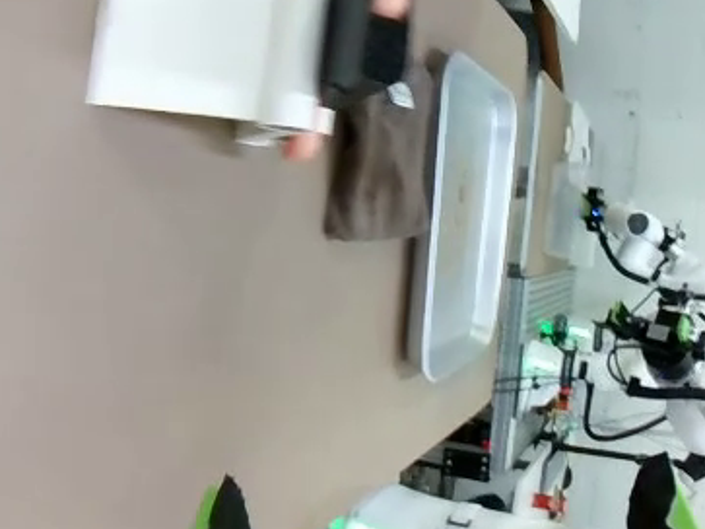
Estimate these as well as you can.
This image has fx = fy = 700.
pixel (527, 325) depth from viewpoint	6.9 feet
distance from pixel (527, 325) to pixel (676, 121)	6.2 feet
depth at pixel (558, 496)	8.4 feet
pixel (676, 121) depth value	10.9 feet
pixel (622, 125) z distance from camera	11.3 feet
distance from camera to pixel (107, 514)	1.2 feet
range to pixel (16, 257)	1.0 feet
